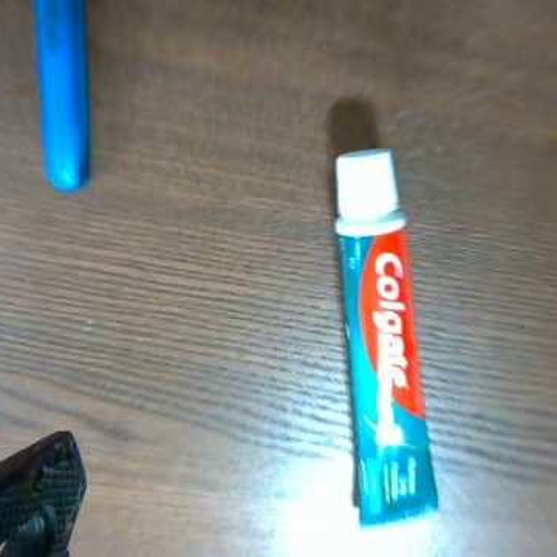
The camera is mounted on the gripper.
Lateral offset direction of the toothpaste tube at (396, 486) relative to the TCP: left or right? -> right
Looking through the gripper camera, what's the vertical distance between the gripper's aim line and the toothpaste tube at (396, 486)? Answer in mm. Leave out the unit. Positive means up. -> -76
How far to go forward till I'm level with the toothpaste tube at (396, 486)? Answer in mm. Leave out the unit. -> 64
